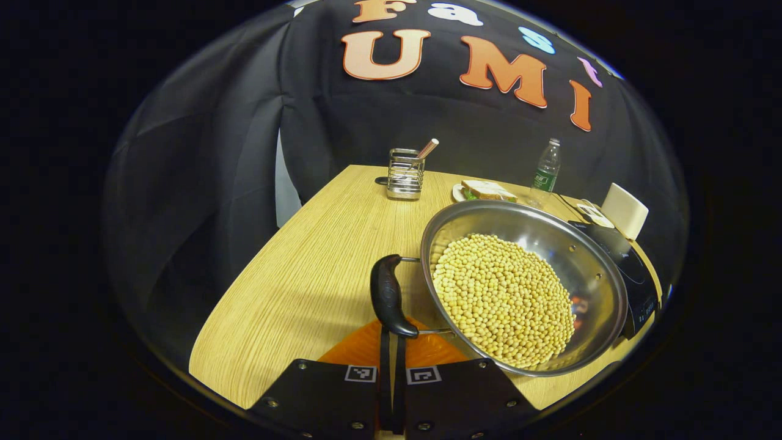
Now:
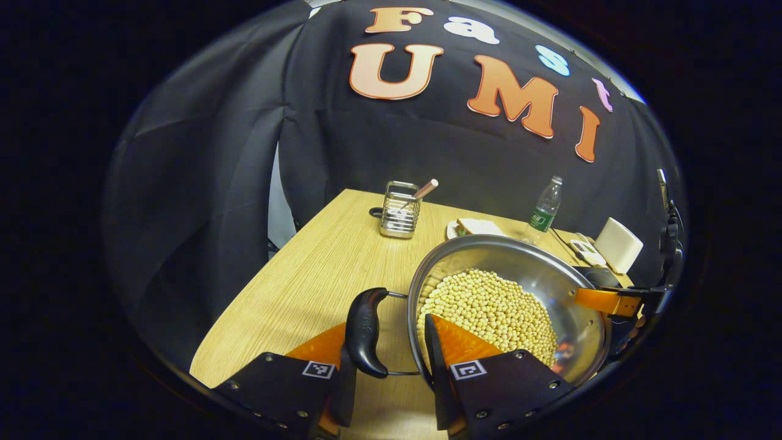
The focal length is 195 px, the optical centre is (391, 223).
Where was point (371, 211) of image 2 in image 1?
[377, 180]
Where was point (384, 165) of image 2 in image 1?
[385, 141]
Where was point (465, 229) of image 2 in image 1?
[471, 189]
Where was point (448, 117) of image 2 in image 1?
[442, 91]
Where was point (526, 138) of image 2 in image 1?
[520, 108]
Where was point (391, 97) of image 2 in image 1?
[385, 77]
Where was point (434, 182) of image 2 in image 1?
[434, 141]
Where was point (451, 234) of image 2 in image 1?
[457, 196]
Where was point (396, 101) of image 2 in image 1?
[390, 81]
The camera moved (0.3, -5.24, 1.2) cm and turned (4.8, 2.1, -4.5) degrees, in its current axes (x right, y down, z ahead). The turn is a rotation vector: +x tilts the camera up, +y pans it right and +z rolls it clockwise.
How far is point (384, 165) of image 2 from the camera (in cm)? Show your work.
In image 1: (385, 141)
Lens distortion: too large to triangulate
Estimated depth ≈ 67.9 cm
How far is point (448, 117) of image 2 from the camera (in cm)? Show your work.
In image 1: (442, 91)
Lens distortion: too large to triangulate
Estimated depth ≈ 53.6 cm
